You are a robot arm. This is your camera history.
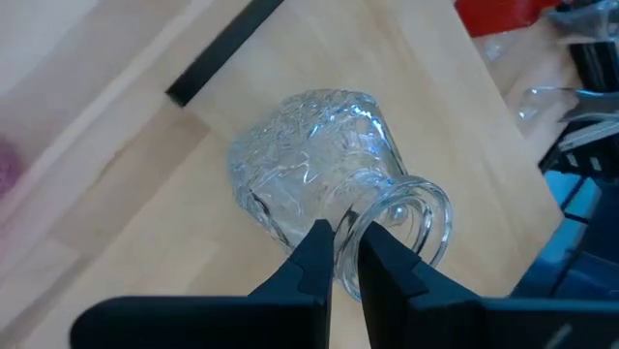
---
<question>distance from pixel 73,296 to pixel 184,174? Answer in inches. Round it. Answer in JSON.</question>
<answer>{"value_in": 6}</answer>
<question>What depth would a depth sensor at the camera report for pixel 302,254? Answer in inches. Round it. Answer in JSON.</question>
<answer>{"value_in": 3}</answer>
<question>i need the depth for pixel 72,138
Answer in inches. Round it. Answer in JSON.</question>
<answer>{"value_in": 11}</answer>
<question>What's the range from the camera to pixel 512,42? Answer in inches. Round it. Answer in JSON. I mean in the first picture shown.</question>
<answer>{"value_in": 19}</answer>
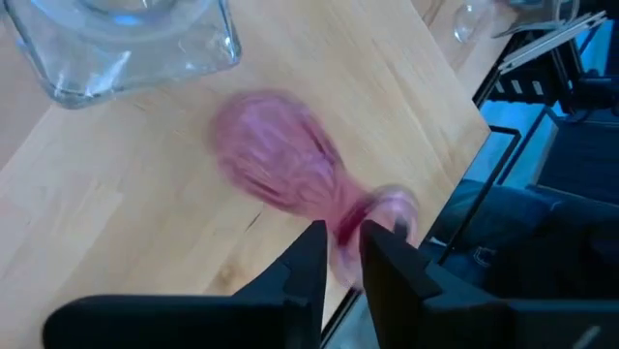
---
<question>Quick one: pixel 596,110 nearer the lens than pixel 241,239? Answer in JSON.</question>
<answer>{"value": false}</answer>
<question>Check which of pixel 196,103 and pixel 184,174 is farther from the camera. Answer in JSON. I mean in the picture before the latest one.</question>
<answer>{"value": "pixel 184,174"}</answer>
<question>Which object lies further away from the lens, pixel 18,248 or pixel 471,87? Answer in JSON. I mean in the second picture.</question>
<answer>{"value": "pixel 471,87"}</answer>
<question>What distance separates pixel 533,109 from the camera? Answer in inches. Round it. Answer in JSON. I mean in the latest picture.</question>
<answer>{"value_in": 86}</answer>
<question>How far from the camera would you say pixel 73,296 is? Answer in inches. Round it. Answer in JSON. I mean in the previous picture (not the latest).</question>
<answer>{"value_in": 12}</answer>
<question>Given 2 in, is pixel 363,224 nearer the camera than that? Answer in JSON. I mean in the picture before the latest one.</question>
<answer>{"value": false}</answer>
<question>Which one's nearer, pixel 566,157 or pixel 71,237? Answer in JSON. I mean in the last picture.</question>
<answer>{"value": "pixel 71,237"}</answer>
